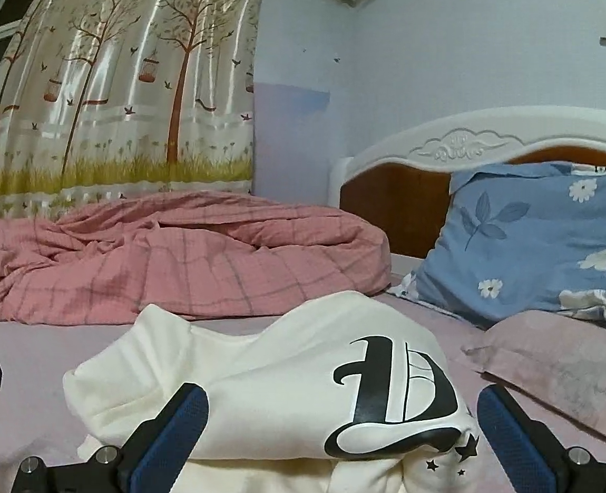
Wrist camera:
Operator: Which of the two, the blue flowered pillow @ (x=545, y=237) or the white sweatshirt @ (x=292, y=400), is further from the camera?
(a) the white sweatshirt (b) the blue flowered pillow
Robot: b
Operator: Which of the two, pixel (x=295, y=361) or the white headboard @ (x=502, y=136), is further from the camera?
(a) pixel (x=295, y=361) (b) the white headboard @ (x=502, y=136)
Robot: b
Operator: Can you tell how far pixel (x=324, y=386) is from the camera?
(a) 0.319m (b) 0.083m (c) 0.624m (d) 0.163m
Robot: d
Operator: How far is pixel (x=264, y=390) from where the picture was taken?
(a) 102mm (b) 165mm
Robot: b
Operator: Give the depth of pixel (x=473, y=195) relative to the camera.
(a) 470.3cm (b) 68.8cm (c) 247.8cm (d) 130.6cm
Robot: b
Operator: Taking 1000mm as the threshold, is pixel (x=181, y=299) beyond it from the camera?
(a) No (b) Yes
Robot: a
